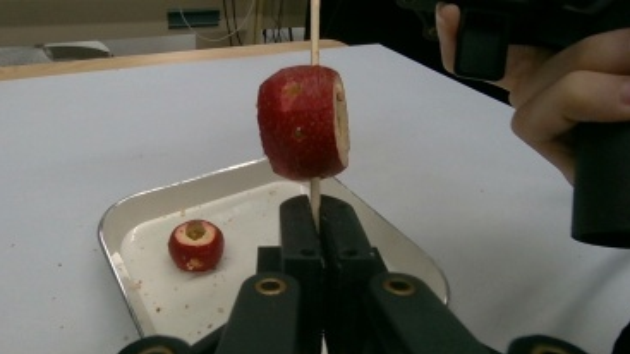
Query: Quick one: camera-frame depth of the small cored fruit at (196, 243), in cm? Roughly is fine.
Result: 19
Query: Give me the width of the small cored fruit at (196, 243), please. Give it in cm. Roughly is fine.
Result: 3
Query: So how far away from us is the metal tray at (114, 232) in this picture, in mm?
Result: 206
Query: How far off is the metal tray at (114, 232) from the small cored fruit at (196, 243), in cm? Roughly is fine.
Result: 5
